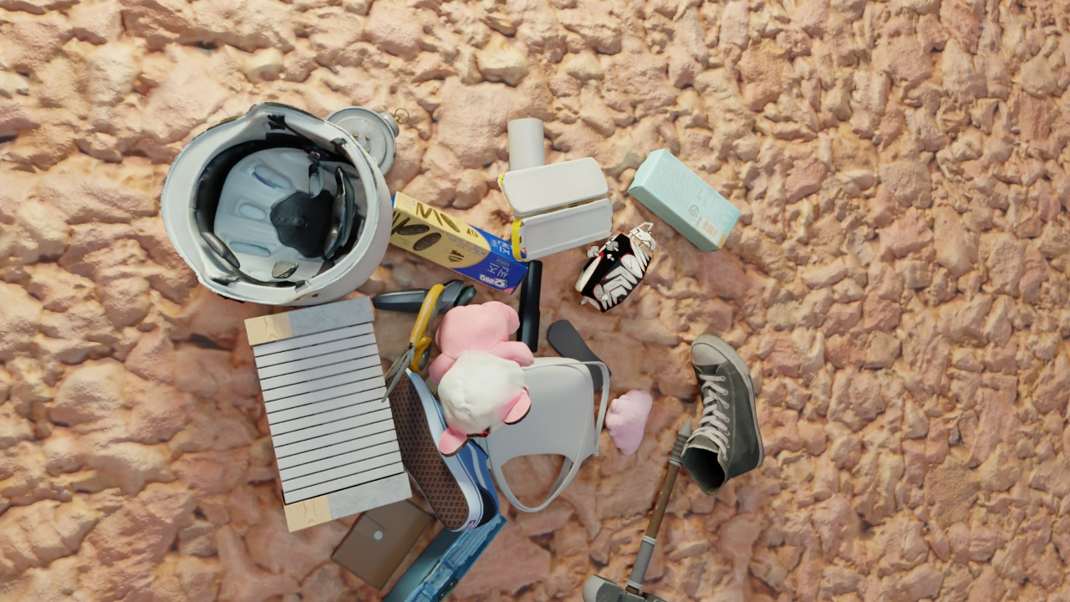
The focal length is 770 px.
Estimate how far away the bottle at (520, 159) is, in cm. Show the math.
Endpoints: (515, 119), (521, 259)
Real span: about 20.5 cm
Span in pixels = sqrt((521 - 515)^2 + (259 - 119)^2) = 140 px
Distance from the camera = focal length * real span / span in pixels = 770 * 20.5 / 140 = 112.8 cm
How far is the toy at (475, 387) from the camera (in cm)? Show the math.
Endpoints: (453, 307), (452, 455)
Real span: about 19.2 cm
Span in pixels = sqrt((453 - 452)^2 + (455 - 307)^2) = 148 px
Distance from the camera = focal length * real span / span in pixels = 770 * 19.2 / 148 = 99.9 cm
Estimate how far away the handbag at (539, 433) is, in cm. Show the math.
Endpoints: (599, 360), (515, 508)
Real span: about 24.2 cm
Span in pixels = sqrt((599 - 515)^2 + (508 - 360)^2) = 170 px
Distance from the camera = focal length * real span / span in pixels = 770 * 24.2 / 170 = 109.6 cm
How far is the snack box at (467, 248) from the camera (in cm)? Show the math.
Endpoints: (392, 215), (524, 274)
Real span: about 20.0 cm
Span in pixels = sqrt((524 - 392)^2 + (274 - 215)^2) = 145 px
Distance from the camera = focal length * real span / span in pixels = 770 * 20.0 / 145 = 106.2 cm
